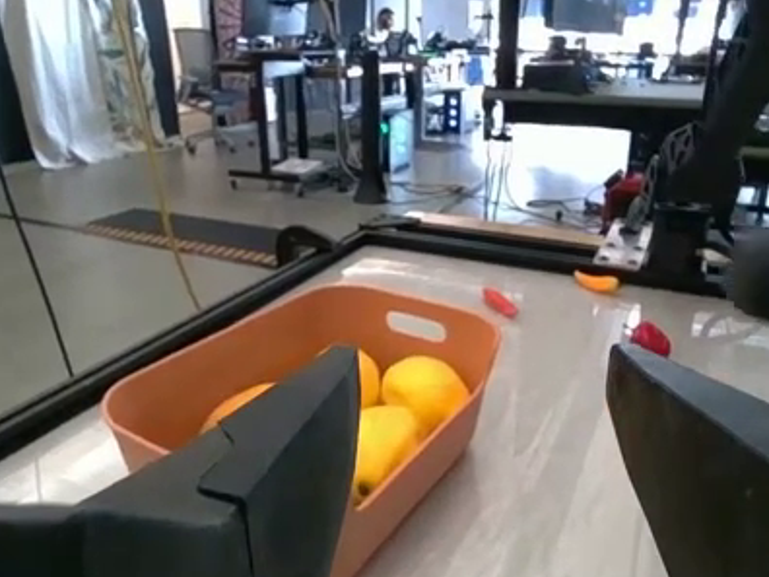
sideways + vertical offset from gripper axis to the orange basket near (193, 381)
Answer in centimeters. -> Left by 14.5 cm / down by 12.5 cm.
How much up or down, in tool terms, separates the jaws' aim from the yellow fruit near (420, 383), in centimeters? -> Down by 14.0 cm.
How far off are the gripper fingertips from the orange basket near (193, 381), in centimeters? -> 29.1 cm.
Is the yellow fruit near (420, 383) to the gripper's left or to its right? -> Left.
